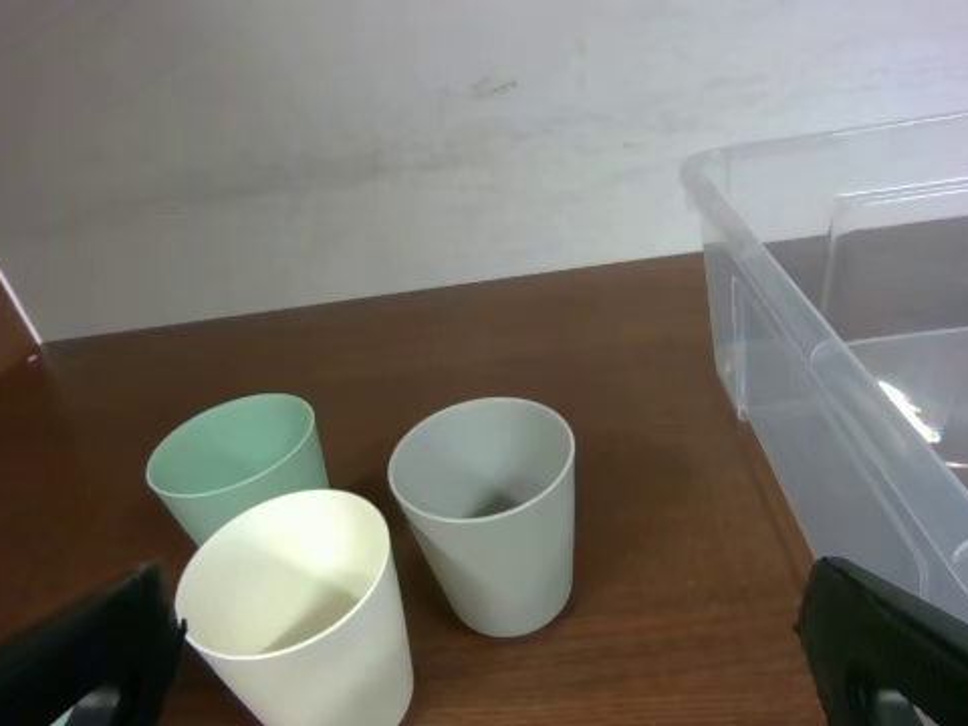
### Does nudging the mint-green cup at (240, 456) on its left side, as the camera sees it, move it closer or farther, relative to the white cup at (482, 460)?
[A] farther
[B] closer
[B] closer

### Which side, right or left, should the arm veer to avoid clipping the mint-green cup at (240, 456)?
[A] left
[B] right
[B] right

